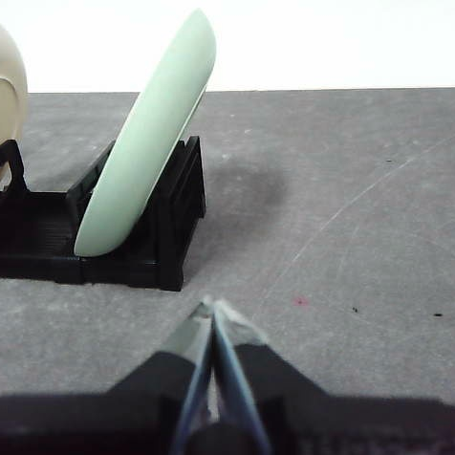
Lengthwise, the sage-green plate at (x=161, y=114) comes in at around 17.0cm.
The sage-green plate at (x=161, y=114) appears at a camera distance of 23.9cm.
